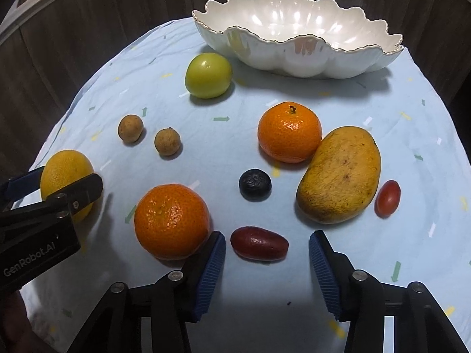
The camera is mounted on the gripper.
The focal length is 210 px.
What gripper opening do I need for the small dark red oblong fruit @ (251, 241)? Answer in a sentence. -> A gripper closing on the small dark red oblong fruit @ (251, 241) needs an opening of about 1.9 centimeters.
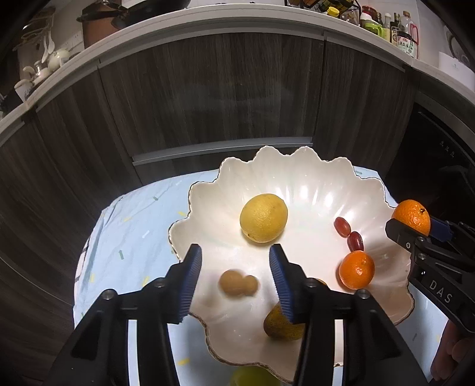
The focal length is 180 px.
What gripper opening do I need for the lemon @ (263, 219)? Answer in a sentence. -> A gripper closing on the lemon @ (263, 219) needs an opening of about 5.2 centimeters.
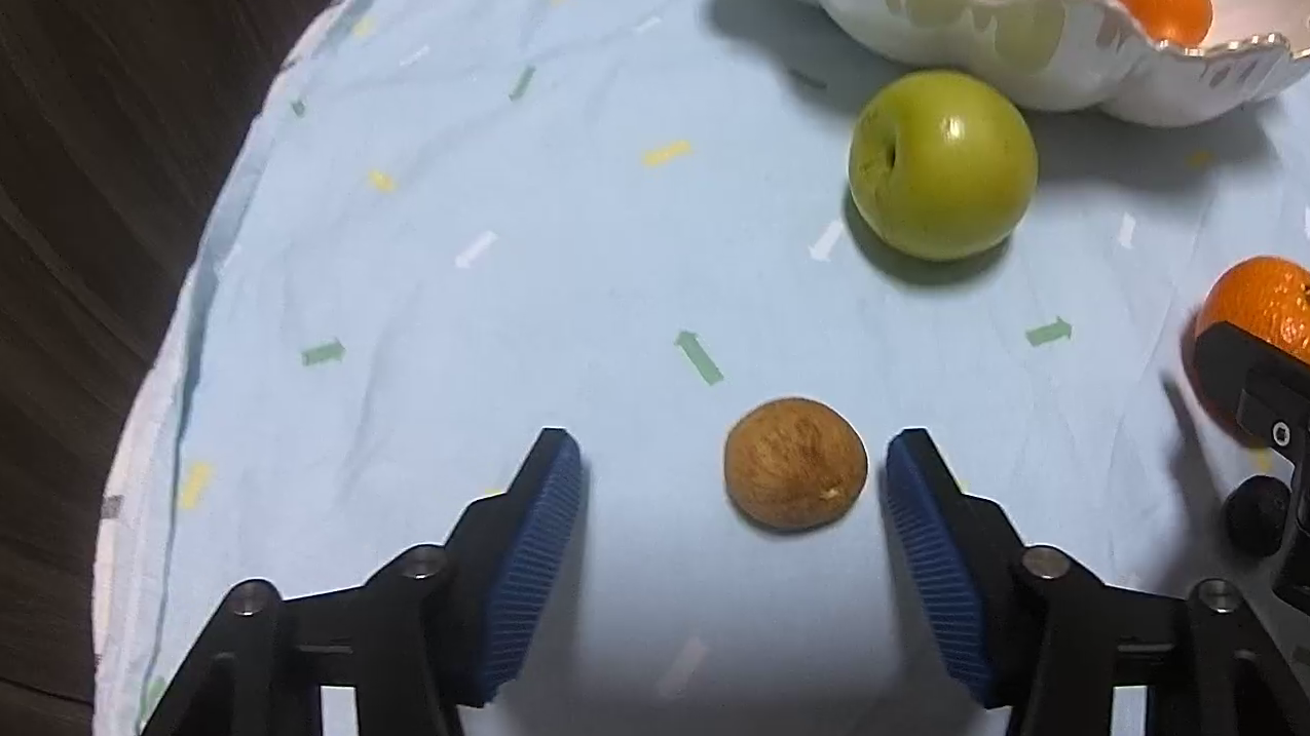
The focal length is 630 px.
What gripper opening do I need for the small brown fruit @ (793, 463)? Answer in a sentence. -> A gripper closing on the small brown fruit @ (793, 463) needs an opening of about 2.7 centimeters.
